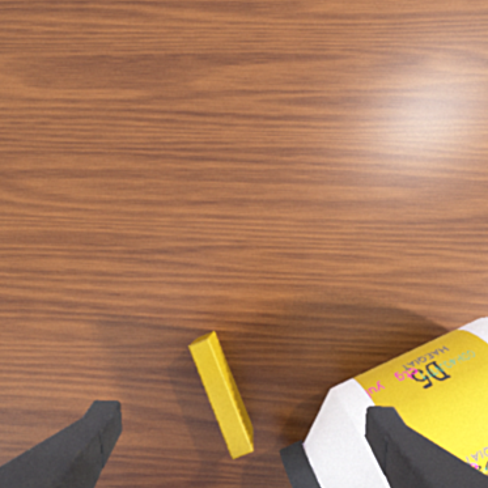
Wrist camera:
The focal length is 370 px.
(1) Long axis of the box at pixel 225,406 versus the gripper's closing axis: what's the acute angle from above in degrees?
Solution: 67 deg
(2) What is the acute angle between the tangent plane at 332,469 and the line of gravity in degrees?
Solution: 52 deg
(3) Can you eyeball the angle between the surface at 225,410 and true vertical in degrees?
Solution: 90 deg
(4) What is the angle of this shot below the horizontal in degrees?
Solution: 83 deg
